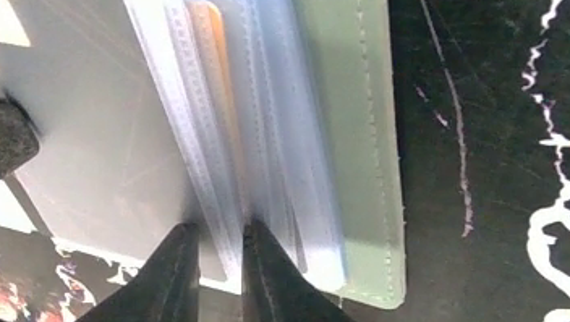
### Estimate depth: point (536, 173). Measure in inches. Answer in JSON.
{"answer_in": 4.7}

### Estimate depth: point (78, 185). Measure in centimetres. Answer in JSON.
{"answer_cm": 14.8}

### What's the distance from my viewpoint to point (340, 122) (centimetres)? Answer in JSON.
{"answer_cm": 12.2}

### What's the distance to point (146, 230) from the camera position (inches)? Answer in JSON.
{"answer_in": 6.0}

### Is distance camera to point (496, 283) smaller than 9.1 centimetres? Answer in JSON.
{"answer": false}

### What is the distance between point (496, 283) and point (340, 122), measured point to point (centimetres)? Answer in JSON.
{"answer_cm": 5.2}

